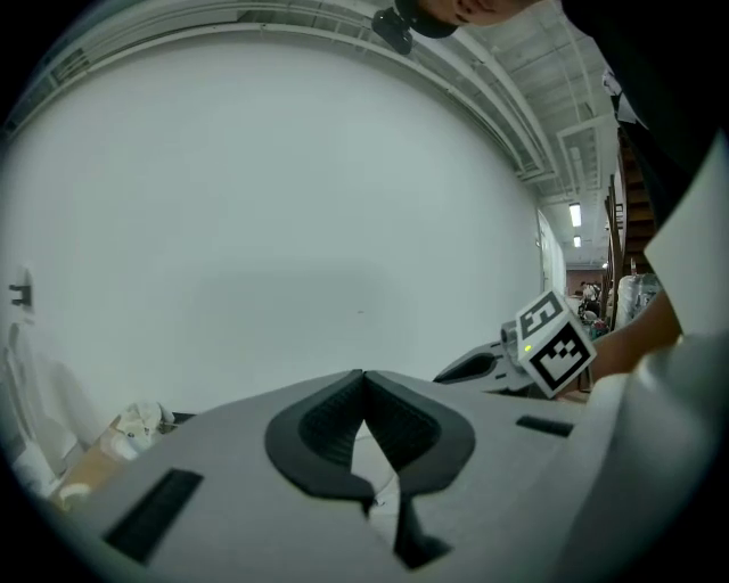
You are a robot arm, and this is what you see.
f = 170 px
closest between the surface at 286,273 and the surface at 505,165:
The surface at 286,273
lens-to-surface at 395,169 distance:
0.672 metres
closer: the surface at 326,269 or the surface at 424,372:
The surface at 326,269
